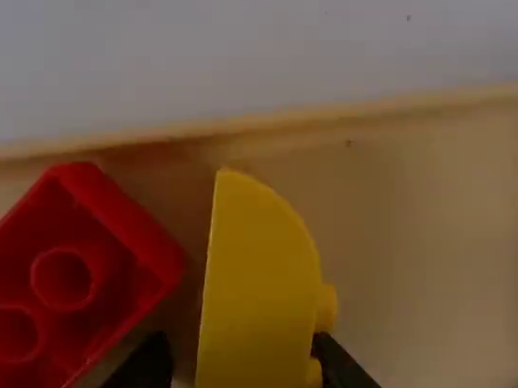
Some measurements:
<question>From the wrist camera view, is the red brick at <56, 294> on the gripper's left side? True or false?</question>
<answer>True</answer>
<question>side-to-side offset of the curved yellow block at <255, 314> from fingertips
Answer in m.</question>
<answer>Right 0.003 m</answer>
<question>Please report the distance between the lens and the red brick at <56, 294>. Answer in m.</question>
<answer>0.074 m</answer>
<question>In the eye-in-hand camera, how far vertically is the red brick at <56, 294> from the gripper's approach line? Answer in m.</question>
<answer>Up 0.025 m</answer>
